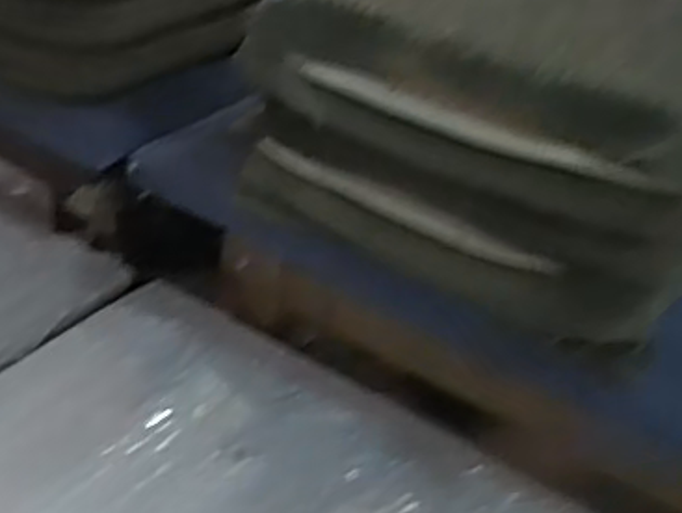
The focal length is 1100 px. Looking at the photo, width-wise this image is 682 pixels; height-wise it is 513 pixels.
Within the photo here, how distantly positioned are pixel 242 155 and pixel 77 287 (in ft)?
0.836

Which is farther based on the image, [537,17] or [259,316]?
[259,316]

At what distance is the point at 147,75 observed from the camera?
1469 millimetres

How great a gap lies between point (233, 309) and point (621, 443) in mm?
483

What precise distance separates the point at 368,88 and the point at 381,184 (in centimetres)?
9.8

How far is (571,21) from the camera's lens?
107.9 centimetres

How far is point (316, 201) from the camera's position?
3.789 feet

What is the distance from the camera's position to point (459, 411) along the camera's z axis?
1.400 meters

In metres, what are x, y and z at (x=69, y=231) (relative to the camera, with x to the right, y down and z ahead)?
(-0.337, -0.032, 1.351)

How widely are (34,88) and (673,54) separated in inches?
31.84

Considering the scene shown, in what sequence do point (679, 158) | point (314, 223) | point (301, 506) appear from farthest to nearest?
point (314, 223)
point (301, 506)
point (679, 158)

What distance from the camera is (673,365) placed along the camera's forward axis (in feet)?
4.332

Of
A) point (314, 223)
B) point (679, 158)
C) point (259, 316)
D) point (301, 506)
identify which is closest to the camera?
point (679, 158)

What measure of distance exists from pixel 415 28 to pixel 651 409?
0.539 metres

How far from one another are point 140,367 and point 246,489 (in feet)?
0.681

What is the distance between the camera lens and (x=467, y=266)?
3.644 feet

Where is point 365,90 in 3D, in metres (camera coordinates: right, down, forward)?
(0.021, -0.154, 1.054)

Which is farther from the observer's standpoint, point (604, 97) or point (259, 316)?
point (259, 316)

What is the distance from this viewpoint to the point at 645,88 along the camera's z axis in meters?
0.977

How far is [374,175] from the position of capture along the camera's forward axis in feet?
3.580

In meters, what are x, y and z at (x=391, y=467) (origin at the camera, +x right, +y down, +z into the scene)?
(0.050, 0.211, 1.105)

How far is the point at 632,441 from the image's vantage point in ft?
4.295

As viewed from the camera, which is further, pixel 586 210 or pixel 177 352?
pixel 177 352
